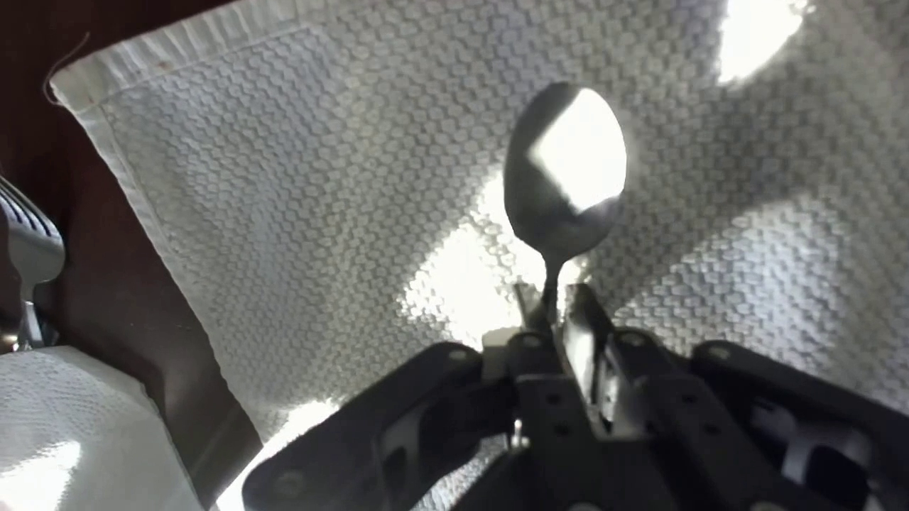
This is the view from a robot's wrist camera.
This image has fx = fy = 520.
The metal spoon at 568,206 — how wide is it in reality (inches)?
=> ~1.2 inches.
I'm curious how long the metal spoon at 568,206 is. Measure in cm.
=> ~4.9 centimeters.
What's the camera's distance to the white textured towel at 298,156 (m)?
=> ~0.171 meters.
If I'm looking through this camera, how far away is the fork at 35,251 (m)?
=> ~0.223 meters.
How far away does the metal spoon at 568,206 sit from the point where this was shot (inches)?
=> ~5.5 inches.
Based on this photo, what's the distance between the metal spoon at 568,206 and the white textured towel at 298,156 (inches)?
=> ~3.5 inches.
